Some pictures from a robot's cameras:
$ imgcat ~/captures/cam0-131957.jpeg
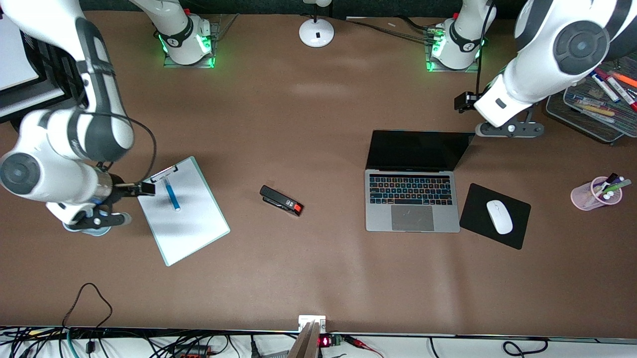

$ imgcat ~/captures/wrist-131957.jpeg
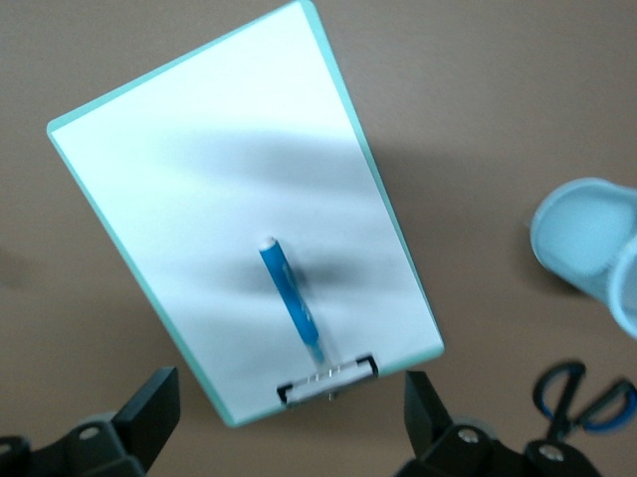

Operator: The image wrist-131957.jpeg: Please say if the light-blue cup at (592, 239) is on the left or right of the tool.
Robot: right
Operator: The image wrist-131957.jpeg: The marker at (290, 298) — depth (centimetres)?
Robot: around 32.0 centimetres
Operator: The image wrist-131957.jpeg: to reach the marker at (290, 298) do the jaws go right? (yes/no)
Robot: no
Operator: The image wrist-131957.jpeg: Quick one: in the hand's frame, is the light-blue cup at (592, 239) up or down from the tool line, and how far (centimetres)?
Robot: 4.3 centimetres up
